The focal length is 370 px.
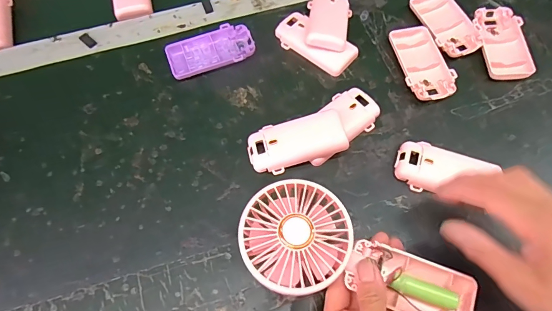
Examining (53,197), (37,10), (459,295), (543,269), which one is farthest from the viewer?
(37,10)

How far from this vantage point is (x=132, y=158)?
36.2cm

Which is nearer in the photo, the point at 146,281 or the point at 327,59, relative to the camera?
the point at 146,281

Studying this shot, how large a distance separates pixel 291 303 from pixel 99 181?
0.212 metres

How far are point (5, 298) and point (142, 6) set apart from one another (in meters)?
0.337

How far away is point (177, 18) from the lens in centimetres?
43.9

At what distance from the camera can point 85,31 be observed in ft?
1.412

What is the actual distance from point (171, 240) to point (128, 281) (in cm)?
4.8

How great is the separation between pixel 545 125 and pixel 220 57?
0.345 m

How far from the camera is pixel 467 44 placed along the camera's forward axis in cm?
40.8

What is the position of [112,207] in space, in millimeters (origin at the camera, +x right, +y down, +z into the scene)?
(-154, 48, 342)

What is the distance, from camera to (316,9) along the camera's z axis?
0.425 metres

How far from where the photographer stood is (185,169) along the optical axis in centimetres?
35.9

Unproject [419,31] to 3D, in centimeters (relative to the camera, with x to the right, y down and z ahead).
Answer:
(16.3, -14.1, 41.5)

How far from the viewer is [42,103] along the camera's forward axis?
38.9 cm

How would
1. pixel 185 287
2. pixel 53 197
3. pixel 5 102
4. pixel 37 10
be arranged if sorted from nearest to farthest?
pixel 185 287
pixel 53 197
pixel 5 102
pixel 37 10

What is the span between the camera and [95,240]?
0.328m

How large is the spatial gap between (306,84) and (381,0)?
0.506ft

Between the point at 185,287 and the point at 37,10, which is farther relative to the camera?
the point at 37,10

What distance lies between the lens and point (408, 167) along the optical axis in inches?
13.48

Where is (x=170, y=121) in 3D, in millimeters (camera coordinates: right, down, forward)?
(-111, -36, 383)

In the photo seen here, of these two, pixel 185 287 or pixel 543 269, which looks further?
pixel 185 287

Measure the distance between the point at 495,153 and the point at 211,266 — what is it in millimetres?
292
